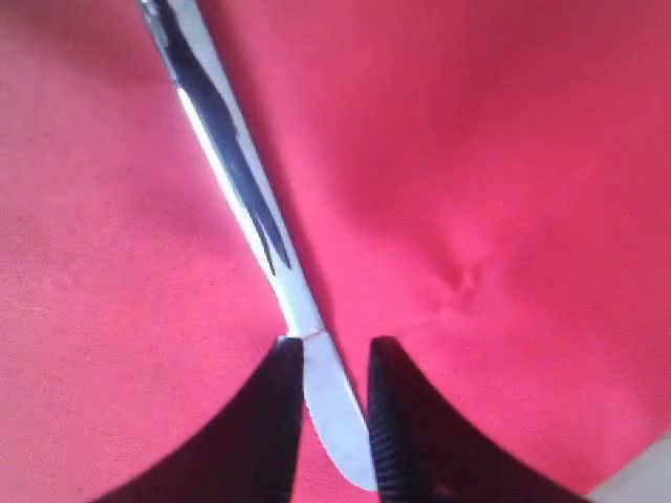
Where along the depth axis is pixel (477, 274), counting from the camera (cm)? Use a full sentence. Pixel (477, 274) sits 16.0 centimeters from the camera.
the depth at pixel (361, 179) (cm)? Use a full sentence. From where the picture was taken, pixel (361, 179) is about 13.1 centimeters away.
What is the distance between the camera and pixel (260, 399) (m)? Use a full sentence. Relative to the camera, pixel (260, 399) sits at a depth of 0.087 meters.
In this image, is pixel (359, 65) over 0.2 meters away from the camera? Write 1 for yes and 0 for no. 0
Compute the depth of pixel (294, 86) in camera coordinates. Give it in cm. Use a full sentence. The distance from the camera to pixel (294, 86) is 11.4 centimeters.
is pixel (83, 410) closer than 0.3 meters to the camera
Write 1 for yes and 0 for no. 1
